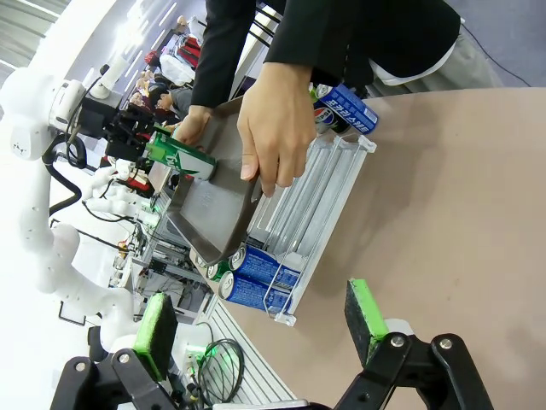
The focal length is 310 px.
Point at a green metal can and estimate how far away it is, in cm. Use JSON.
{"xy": [164, 149], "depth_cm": 51.6}
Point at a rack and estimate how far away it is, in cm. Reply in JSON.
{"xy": [294, 222], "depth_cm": 66.7}
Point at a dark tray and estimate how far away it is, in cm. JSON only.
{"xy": [211, 213], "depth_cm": 55.6}
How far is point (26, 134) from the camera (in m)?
0.402
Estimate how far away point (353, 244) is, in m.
0.516
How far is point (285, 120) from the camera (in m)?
0.354
